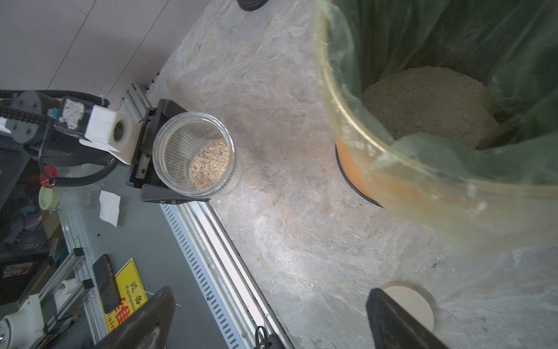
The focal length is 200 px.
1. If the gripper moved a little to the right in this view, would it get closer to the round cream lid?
yes
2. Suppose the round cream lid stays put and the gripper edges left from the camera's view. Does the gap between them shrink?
no
